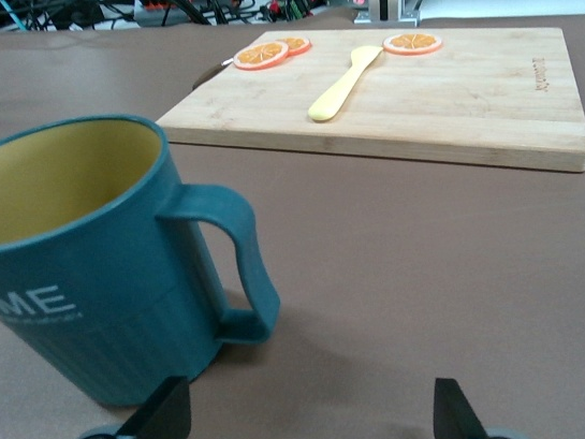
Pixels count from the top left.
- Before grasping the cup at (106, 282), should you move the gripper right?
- no
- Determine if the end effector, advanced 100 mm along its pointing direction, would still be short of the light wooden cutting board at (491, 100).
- yes
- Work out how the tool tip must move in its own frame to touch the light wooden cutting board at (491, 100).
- right: 12.7 cm / up: 15.9 cm / forward: 16.7 cm
